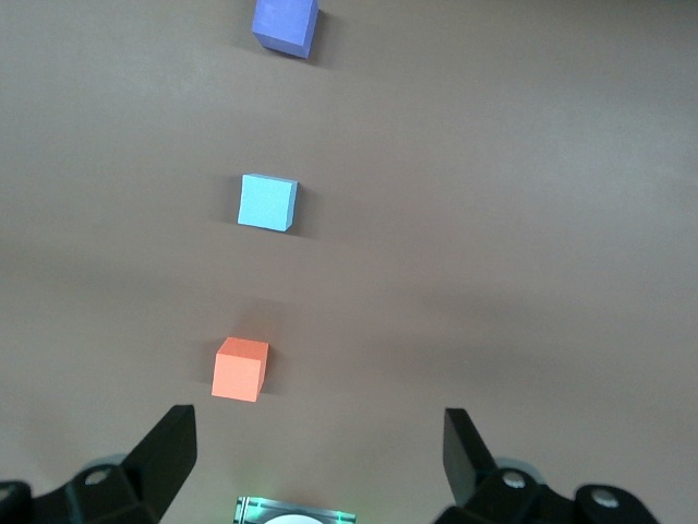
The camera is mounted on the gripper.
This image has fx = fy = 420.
Prompt: Is a leftward sweep from the image centre the one that risks meeting the orange block located at column 241, row 359?
Response: yes

Prompt: For the orange block located at column 241, row 359 to come late in a sideways sweep across the picture, which side should the sweep start on, left or right?
Response: right

